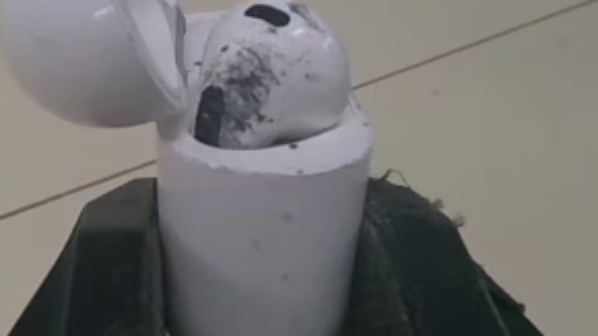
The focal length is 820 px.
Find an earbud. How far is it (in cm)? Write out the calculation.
Pixel: (273, 83)
Opposite edges: (201, 71), (349, 71)
Size in the image = 349 - 201 = 148 px
True size: about 1.4 cm
Depth = focal length * true size / size in the image = 820 * 1.4 / 148 = 7.8 cm
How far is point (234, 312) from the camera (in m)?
0.08
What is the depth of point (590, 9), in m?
0.46
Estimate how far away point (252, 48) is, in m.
0.07
